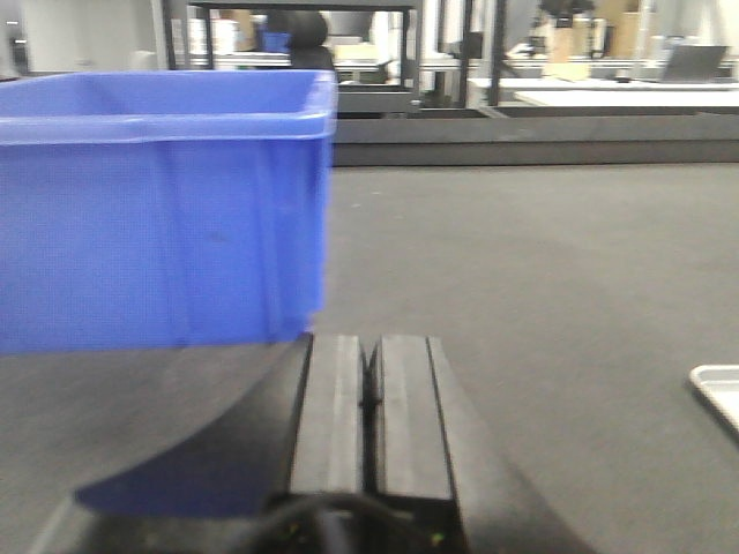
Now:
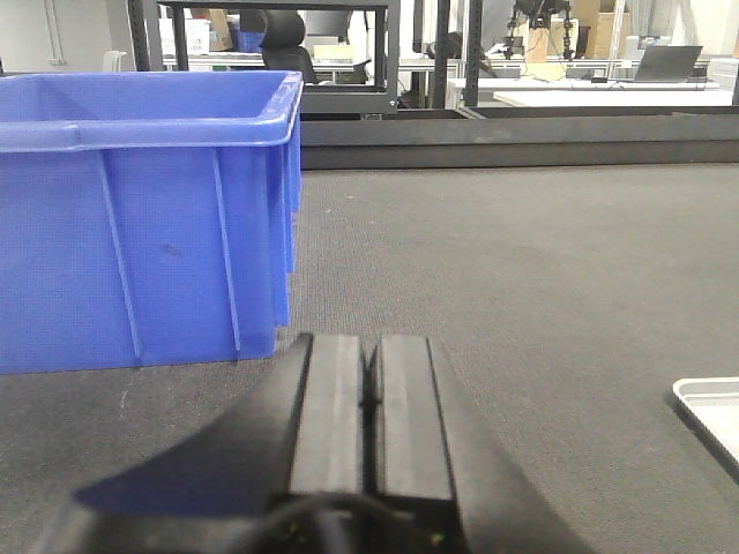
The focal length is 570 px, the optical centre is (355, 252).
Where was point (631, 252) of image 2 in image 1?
[653, 248]
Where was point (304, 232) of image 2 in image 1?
[332, 226]
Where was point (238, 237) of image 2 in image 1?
[278, 226]
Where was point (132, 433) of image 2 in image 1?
[181, 405]
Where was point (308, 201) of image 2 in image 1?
[336, 197]
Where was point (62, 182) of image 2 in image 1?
[119, 173]
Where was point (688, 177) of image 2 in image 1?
[712, 176]
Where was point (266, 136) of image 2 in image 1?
[308, 130]
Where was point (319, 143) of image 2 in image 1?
[345, 141]
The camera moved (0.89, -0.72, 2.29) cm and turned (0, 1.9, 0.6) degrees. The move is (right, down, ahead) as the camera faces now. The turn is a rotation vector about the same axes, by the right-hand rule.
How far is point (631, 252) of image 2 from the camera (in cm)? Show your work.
Same point in image 1: (653, 248)
Lens distortion: small
Corrected for the turn = (653, 248) rotated by (0, -1.9, -0.6) degrees = (629, 245)
Shift in y = 245 - 252 = -7 px, too small to triangulate
Depth by eye: about 60.8 cm
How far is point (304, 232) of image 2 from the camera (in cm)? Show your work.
Same point in image 1: (332, 226)
Lens distortion: small
Corrected for the turn = (332, 226) rotated by (0, -1.9, -0.6) degrees = (313, 226)
Shift in x = 313 - 304 = 9 px, too small to triangulate
Depth by eye: about 64.6 cm
